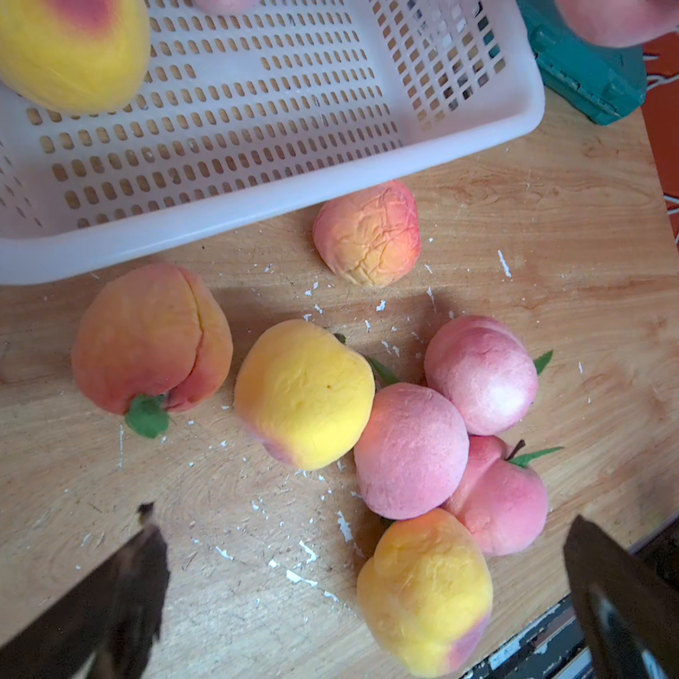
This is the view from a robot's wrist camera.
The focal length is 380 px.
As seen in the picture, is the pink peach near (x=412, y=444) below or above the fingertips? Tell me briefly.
The pink peach near (x=412, y=444) appears above the fingertips in the picture.
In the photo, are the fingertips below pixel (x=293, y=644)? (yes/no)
No.
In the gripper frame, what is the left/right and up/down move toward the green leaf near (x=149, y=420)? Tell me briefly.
The gripper should go 10 cm left and 3 cm down.
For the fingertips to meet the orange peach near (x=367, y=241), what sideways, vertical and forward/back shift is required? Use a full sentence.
Your fingertips get to the orange peach near (x=367, y=241) if you move the hand 1 cm right, 3 cm up and 17 cm forward.
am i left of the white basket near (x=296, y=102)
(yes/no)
no
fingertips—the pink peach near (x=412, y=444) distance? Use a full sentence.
The distance from the fingertips to the pink peach near (x=412, y=444) is 12 cm.
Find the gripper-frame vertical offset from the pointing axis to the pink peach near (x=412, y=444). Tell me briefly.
It's 6 cm down.
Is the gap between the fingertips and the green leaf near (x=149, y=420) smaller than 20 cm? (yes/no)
yes
